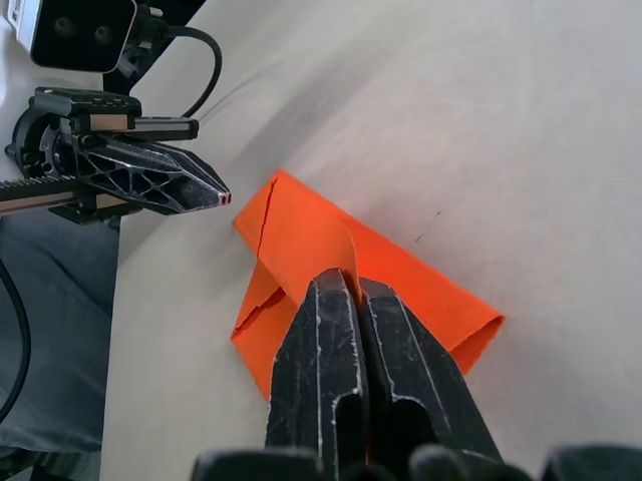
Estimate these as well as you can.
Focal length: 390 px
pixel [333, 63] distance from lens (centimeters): 25
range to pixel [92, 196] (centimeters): 17
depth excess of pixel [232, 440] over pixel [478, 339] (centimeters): 5
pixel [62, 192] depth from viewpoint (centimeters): 16
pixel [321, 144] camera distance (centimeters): 22
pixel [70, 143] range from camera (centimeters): 16
